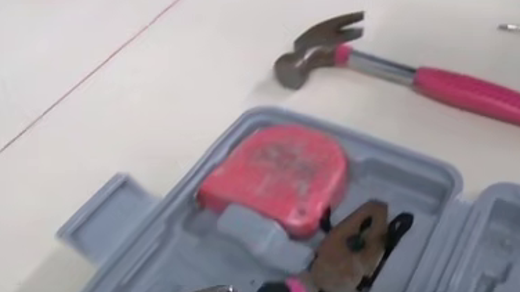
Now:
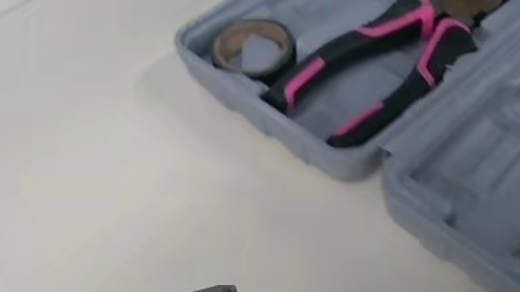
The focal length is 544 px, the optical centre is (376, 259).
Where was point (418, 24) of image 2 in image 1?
out of view
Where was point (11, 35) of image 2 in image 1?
out of view
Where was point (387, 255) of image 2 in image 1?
out of view
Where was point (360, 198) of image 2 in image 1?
out of view
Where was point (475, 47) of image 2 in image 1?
out of view
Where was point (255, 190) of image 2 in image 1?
out of view
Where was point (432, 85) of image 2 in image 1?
out of view
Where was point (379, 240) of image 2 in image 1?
out of view
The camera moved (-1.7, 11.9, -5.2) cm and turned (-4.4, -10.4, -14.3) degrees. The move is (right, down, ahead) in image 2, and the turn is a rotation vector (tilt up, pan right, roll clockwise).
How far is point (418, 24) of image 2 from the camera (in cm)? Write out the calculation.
In image 1: out of view, so can't triangulate
Depth by eye ≈ 26.4 cm
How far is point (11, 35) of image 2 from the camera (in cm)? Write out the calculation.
In image 1: out of view, so can't triangulate
Depth by eye ≈ 27.8 cm
